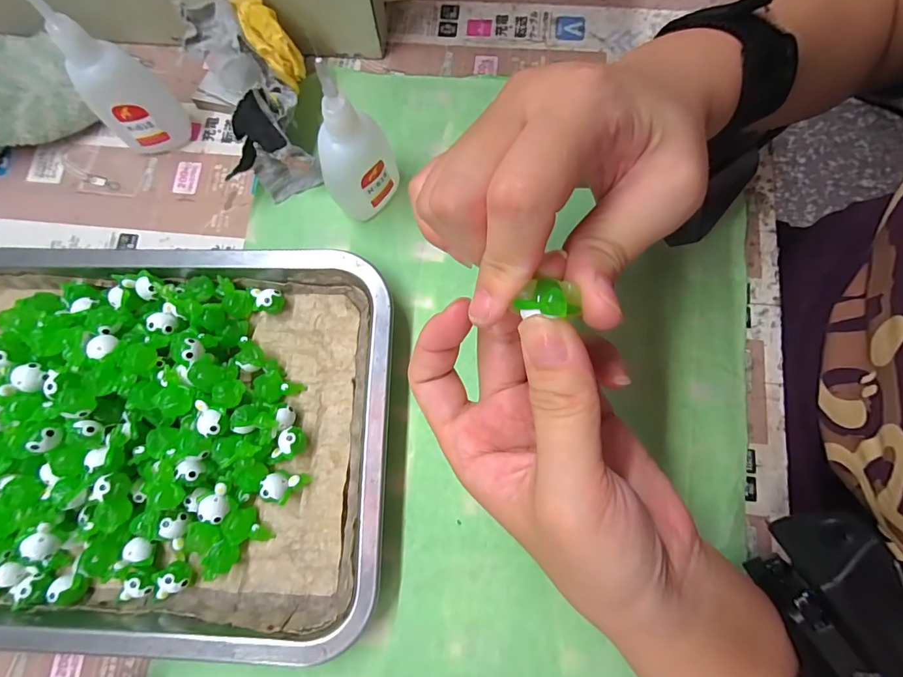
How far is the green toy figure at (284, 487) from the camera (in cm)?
22.9
